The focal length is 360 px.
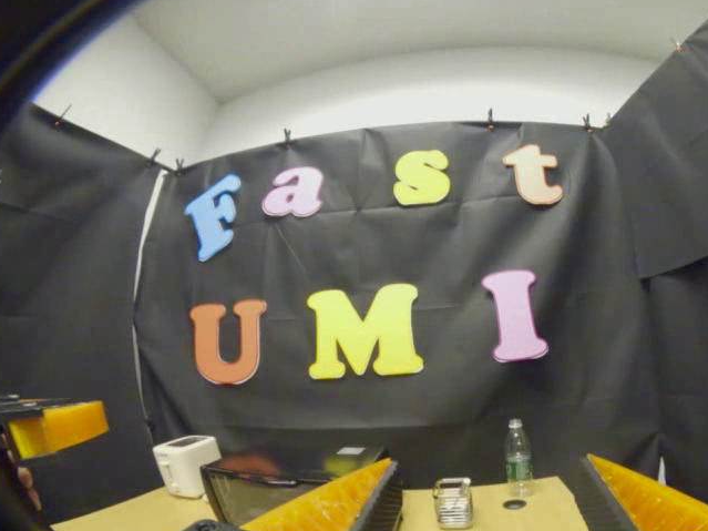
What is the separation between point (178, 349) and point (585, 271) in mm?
1497

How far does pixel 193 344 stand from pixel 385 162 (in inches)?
41.70

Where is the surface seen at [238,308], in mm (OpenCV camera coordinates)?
(-425, 153, 1244)

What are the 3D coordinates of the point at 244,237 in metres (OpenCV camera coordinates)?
(-0.443, -0.135, 1.376)

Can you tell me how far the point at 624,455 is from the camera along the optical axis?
2.125 feet

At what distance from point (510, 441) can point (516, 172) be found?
40.98 inches

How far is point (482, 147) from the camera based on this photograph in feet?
4.263

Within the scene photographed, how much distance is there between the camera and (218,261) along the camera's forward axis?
1367 mm

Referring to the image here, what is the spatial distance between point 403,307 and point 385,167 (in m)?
0.637

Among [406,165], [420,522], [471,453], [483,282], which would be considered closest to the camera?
[420,522]

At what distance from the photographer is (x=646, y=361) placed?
2.400 feet

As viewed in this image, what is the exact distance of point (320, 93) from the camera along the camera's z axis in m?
2.074

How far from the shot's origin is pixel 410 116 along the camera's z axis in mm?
1695

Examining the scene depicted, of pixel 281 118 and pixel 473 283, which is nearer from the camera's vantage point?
pixel 473 283

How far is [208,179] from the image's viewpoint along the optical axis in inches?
63.09

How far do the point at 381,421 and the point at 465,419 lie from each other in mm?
252

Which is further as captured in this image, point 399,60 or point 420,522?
point 399,60

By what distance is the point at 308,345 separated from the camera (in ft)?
3.656

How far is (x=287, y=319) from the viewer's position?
46.21 inches

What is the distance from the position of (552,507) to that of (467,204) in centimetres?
107.5

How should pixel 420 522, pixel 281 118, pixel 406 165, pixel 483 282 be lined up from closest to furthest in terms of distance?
pixel 420 522 → pixel 483 282 → pixel 406 165 → pixel 281 118

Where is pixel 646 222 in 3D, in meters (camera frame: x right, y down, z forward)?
(0.875, -0.201, 0.834)
